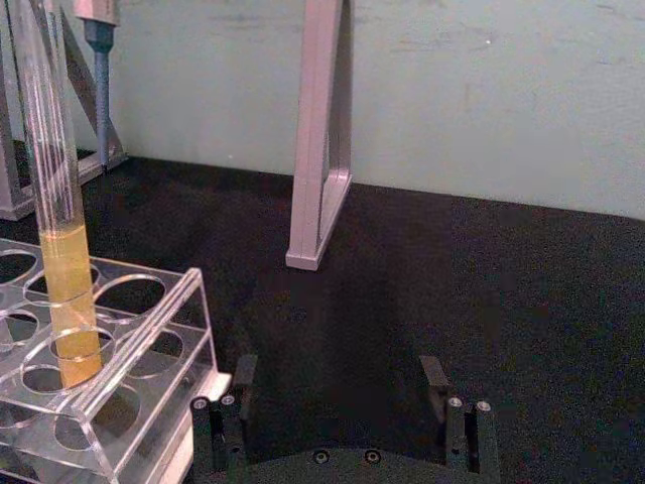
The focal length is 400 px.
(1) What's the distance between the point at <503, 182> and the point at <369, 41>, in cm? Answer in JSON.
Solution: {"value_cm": 20.0}
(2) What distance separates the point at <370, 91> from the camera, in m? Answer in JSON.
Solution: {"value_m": 0.403}
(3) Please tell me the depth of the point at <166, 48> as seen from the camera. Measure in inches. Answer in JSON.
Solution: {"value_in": 16.8}
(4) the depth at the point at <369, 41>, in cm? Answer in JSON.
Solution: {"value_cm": 37.9}
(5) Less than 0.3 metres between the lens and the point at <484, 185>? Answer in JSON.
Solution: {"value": false}
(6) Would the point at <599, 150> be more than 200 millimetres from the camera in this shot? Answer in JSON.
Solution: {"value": true}
